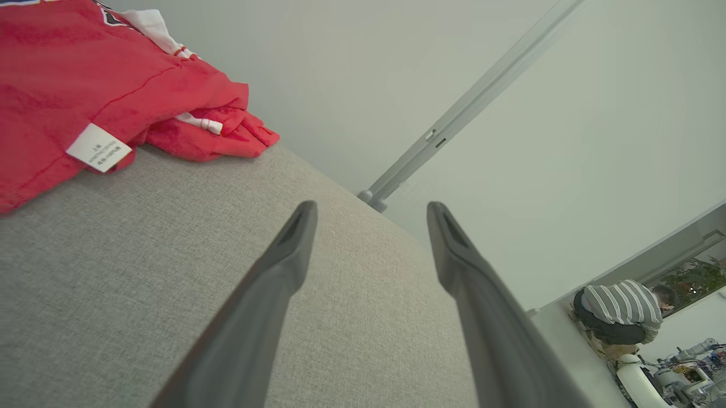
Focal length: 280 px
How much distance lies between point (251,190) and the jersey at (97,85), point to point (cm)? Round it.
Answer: 15 centimetres
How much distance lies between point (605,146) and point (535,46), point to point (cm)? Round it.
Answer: 37 centimetres
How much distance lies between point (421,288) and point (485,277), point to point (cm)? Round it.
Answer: 33 centimetres
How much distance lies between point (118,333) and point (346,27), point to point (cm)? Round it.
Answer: 58 centimetres
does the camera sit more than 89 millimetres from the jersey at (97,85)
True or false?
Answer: true
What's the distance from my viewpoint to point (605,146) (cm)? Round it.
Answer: 71 centimetres
